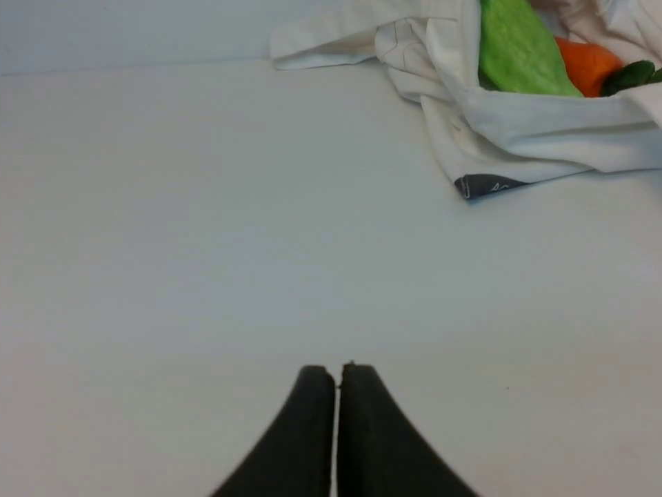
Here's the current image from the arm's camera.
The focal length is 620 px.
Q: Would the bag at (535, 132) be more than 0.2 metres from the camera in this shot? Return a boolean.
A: True
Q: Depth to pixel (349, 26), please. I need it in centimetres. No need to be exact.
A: Close to 50 centimetres.
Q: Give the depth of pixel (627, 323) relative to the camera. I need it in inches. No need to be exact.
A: Maybe 12 inches.
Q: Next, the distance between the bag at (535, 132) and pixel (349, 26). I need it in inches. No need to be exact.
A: Best guess: 8 inches.
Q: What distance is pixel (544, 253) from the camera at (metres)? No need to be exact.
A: Somewhere near 0.34 metres.
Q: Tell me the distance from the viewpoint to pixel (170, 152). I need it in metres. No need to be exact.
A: Roughly 0.44 metres from the viewpoint.
